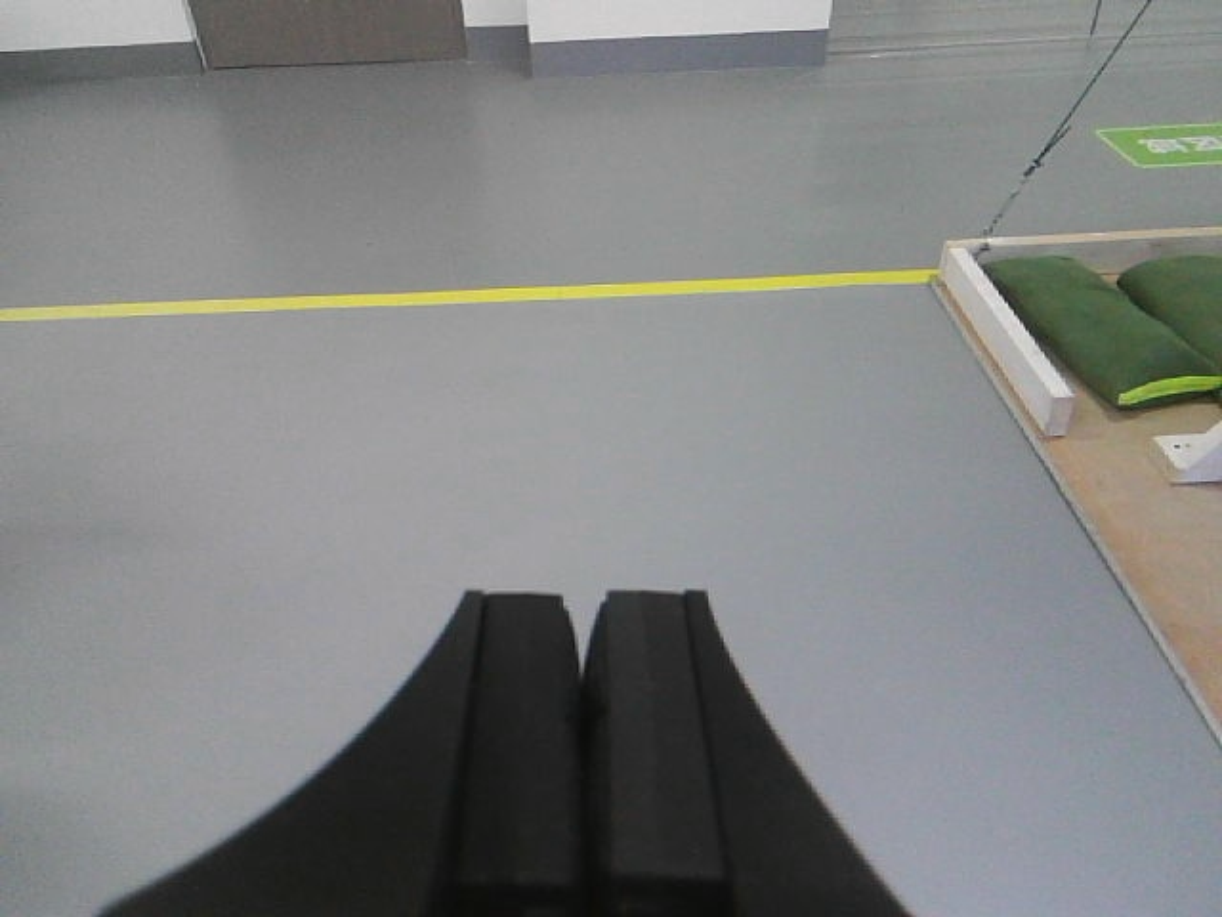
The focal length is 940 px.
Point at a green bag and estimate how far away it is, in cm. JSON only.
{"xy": [1121, 352], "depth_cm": 152.1}
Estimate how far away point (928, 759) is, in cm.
107.1
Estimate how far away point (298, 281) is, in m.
2.079
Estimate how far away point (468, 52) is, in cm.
333.0
